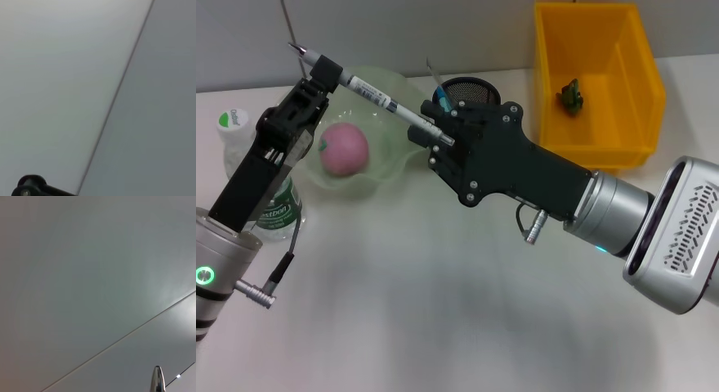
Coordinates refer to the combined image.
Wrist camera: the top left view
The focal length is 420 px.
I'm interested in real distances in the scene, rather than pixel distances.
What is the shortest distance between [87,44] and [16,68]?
173 mm

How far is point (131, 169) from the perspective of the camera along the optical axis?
764mm

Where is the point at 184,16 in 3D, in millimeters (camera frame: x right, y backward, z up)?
(174, -886, 165)

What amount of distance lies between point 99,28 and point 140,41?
10.2 centimetres

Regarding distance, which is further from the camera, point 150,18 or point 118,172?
point 150,18

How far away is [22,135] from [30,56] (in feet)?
0.51

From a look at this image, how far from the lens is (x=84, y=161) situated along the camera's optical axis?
853mm

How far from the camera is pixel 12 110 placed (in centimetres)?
77.3

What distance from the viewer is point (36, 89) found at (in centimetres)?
80.8

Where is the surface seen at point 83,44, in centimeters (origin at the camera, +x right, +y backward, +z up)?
(-3.1, -88.2, 11.1)

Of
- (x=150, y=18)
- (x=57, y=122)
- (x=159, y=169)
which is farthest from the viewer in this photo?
(x=150, y=18)

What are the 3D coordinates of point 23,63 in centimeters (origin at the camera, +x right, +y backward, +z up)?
(-14.3, -79.9, 6.7)

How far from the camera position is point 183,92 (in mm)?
772

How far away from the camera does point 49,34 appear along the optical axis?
2.753 feet

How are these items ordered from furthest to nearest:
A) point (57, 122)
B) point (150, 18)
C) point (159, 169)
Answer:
point (150, 18), point (57, 122), point (159, 169)

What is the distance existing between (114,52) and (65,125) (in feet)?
0.67

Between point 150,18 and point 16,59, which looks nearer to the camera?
point 16,59

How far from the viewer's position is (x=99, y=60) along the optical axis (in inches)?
35.42

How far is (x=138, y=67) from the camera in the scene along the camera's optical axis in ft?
2.97

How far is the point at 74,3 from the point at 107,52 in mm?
124

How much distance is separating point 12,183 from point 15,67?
217 mm

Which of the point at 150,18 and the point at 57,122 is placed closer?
the point at 57,122

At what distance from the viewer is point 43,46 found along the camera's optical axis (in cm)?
82.8
